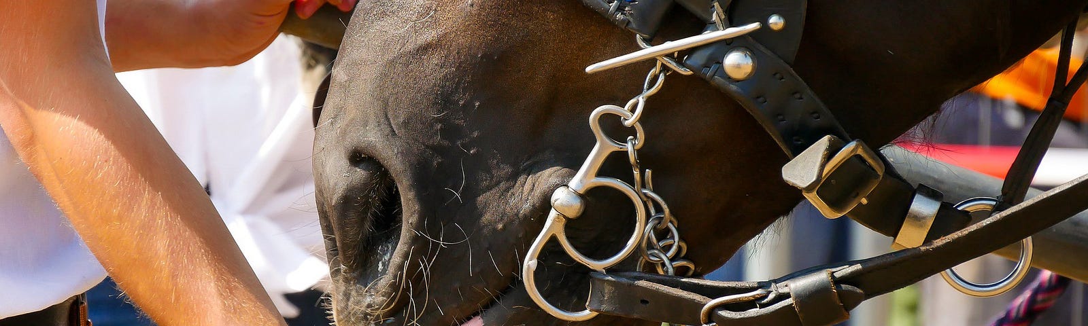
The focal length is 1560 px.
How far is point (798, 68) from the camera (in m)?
1.00
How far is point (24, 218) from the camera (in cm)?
109.4
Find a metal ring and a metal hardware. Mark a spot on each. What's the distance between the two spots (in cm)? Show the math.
Metal ring: at (1004, 282), depth ≈ 104.7 cm
Metal hardware: at (672, 47), depth ≈ 96.5 cm
Gap in the image plane ≈ 27.5 cm
Depth gap = 104.7 − 96.5 = 8.2 cm
Straight-line distance = √(gap in the image plane² + depth gap²) = √(27.5² + 8.2²) = 28.7 cm
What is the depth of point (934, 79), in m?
1.01
